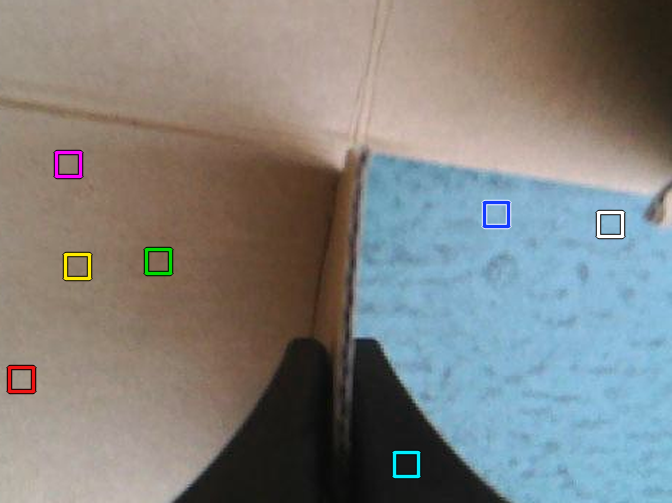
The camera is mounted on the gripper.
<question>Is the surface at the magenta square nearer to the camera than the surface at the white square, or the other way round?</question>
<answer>The surface at the magenta square.</answer>
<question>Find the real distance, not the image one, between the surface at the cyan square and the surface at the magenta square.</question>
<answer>~3.9 inches.</answer>
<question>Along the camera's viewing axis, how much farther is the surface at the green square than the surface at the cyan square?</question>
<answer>~2.9 inches.</answer>
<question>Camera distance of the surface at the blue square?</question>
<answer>~6.9 inches.</answer>
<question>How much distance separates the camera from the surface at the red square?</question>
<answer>~6.1 inches.</answer>
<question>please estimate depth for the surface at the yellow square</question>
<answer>~6.0 inches.</answer>
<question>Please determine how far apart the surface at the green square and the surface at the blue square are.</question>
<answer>~3.2 inches.</answer>
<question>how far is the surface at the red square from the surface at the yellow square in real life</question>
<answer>~1.1 inches.</answer>
